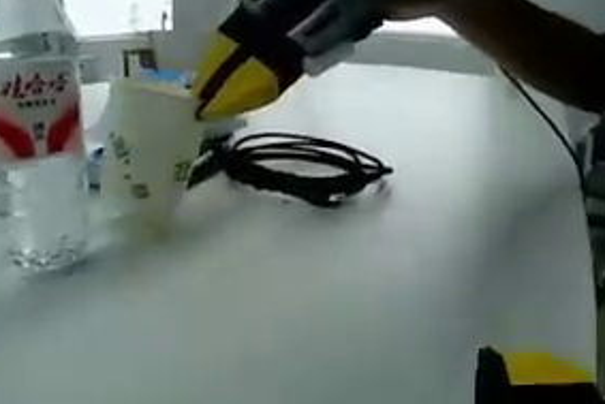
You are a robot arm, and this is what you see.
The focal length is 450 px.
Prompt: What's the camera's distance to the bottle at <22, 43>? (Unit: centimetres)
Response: Approx. 19.1 centimetres.

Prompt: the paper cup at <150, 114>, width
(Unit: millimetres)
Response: Approx. 52 millimetres.

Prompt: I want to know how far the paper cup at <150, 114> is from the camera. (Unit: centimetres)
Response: Approx. 25.3 centimetres.

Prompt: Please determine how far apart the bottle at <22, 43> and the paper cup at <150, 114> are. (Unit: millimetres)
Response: Approx. 86 millimetres.

